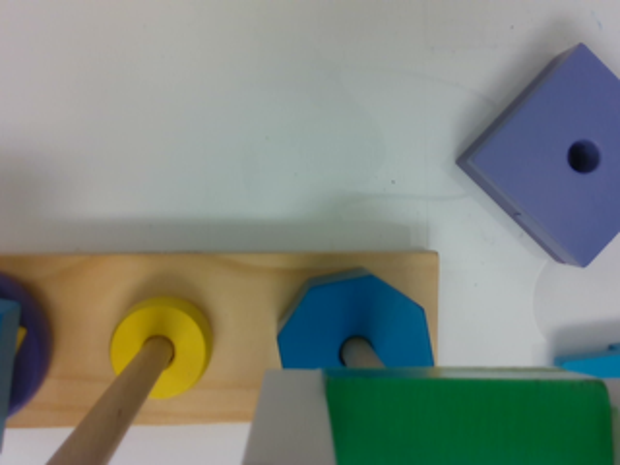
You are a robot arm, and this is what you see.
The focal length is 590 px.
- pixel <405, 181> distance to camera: 32.0 cm
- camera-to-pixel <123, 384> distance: 21.5 cm
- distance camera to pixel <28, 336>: 28.0 cm
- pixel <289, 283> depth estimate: 30.4 cm
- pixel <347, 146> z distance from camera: 31.7 cm
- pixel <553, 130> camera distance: 29.7 cm
